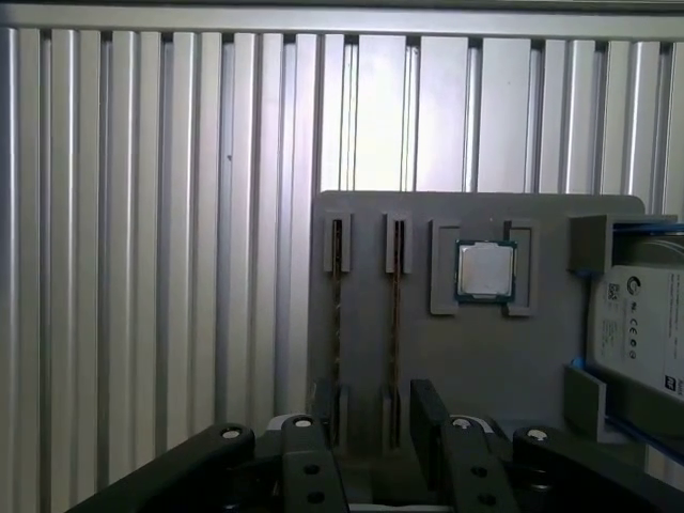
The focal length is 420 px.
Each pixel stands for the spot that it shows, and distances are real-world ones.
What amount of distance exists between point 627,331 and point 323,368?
173 mm

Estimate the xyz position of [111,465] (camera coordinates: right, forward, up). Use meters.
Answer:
(-0.156, 0.282, -0.138)

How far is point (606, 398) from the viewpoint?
0.238 metres

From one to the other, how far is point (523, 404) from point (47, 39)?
390 mm

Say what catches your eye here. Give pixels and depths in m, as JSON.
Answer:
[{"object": "gray holder", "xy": [482, 362], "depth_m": 0.264}, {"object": "ram", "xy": [337, 321], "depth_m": 0.266}, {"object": "desk", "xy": [160, 213], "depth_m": 0.275}, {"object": "hard drive", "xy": [641, 321], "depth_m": 0.211}, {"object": "silver chip", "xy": [486, 270], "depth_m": 0.250}]

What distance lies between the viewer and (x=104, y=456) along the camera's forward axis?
28.2 cm

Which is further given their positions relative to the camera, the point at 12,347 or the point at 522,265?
the point at 12,347

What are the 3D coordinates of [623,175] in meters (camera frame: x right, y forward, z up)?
(0.178, 0.265, 0.054)

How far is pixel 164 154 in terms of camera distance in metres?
0.274

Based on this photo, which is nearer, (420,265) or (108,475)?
(420,265)

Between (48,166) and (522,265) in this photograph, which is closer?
(522,265)

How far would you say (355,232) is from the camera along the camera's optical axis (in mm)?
261

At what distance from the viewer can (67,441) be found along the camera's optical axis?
0.283 m

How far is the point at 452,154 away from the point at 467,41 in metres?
0.072

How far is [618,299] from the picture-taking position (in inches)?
8.98

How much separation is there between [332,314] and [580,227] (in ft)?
0.516

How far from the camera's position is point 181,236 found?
10.83 inches

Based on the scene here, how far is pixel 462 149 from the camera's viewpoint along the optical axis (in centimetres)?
26.7
